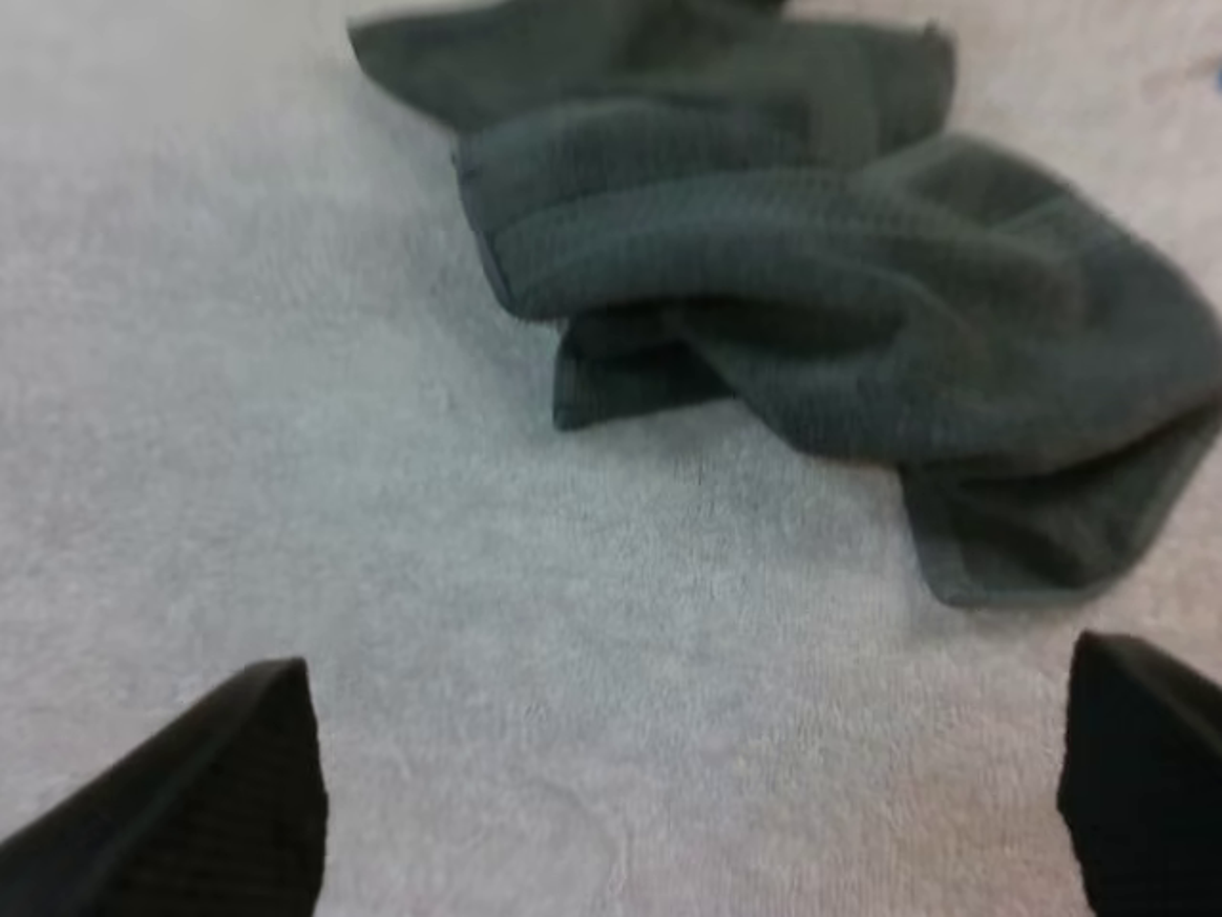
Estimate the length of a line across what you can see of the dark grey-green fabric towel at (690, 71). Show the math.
Actual size ≈ 24.2 cm
Edge pixels: (353, 41), (950, 95)
Apparent size = sqrt((950 - 353)^2 + (95 - 41)^2) = 599 px
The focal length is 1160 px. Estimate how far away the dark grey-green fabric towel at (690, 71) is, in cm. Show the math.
Distance from the camera = focal length * actual size / apparent size = 1160 * 24.2 / 599 = 46.9 cm
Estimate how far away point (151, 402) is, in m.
0.438
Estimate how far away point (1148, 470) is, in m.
0.399
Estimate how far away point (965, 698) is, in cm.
37.4
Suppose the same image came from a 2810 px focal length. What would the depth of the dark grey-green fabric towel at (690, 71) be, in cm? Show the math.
Distance from the camera = focal length * actual size / apparent size = 2810 * 24.2 / 599 = 113.5 cm
